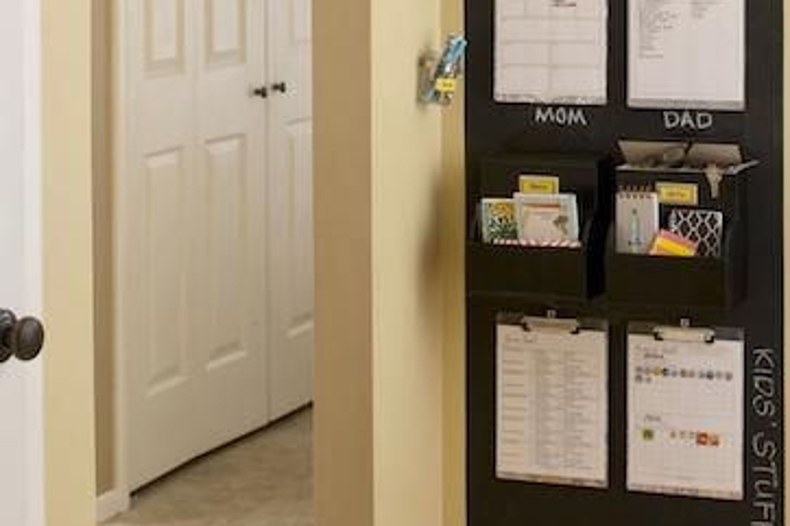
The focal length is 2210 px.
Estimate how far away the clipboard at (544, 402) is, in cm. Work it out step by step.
Edge pixels: (551, 318), (551, 485)
True size ≈ 32.0 cm
Size in the image = 485 - 318 = 167 px
Depth = focal length * true size / size in the image = 2210 * 32.0 / 167 = 423.5 cm
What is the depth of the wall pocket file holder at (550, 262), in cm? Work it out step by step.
Edge pixels: (550, 156), (550, 301)
True size ≈ 26.7 cm
Size in the image = 301 - 156 = 145 px
Depth = focal length * true size / size in the image = 2210 * 26.7 / 145 = 406.9 cm
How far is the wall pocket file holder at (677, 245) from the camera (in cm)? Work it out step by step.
Edge pixels: (677, 144), (677, 319)
True size ≈ 31.6 cm
Size in the image = 319 - 144 = 175 px
Depth = focal length * true size / size in the image = 2210 * 31.6 / 175 = 399.1 cm
